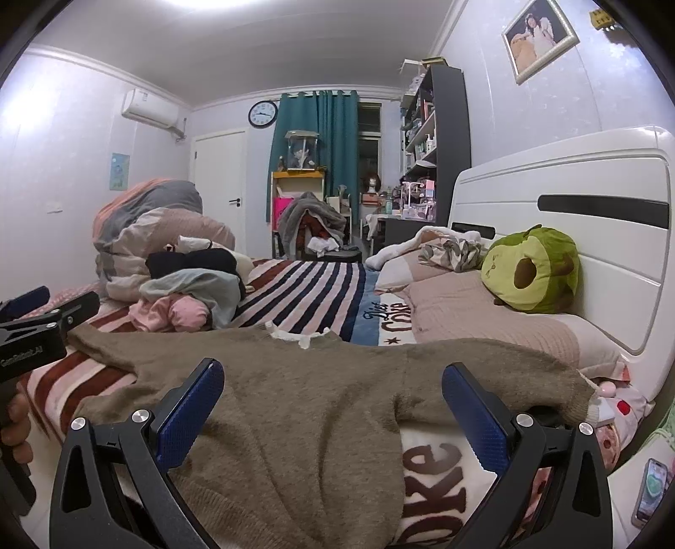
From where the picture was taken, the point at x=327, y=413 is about 12.6 inches away.
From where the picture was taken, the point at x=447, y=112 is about 51.9 inches away.
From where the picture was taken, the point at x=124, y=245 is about 26.9 inches away.
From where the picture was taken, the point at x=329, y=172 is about 113.0 inches away.
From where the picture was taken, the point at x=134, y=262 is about 27.3 inches away.
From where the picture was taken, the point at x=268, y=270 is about 51.2 inches away.
